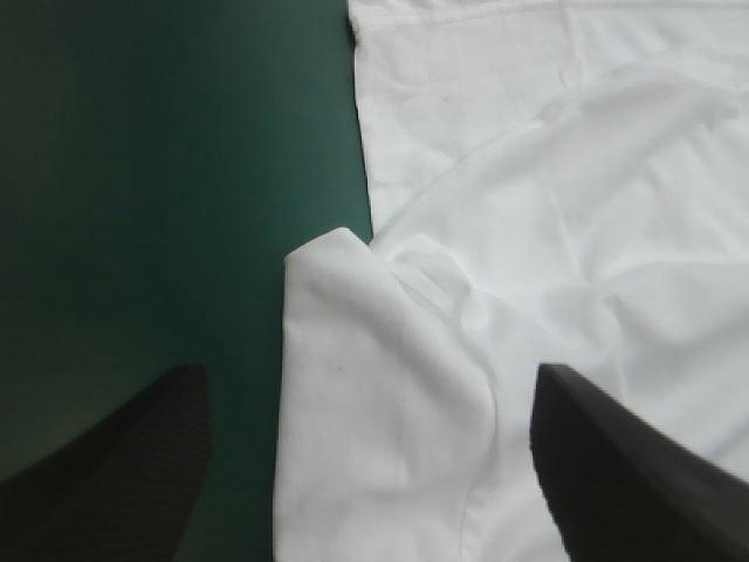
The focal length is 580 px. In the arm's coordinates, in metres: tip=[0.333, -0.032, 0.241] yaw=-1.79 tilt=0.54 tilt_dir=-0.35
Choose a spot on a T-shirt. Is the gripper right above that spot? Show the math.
T-shirt: at (386, 386)
Spot straight below the gripper: (349, 375)
Offset right in the picture ≈ 0.018 m
Offset up in the picture ≈ -0.006 m
Picture right, in the arm's axes = (cos(yaw), sin(yaw)) = (cos(-1.79), sin(-1.79)) = (-0.217, -0.976)
Picture up, in the arm's axes = (-sin(yaw), cos(yaw)) = (0.976, -0.217)
Move = offset right × picture right + offset up × picture up = 0.018 × (-0.217, -0.976) + (-0.006) × (0.976, -0.217) = (-0.010, -0.016) m
Target = tip + move = (0.333, -0.032) + (-0.010, -0.016) = (0.323, -0.048) m
Distance to move = √((-0.010)² + (-0.016)²) = 0.019 m
Lined up (within 0.02 m)? 0.019 < 0.02, so yes
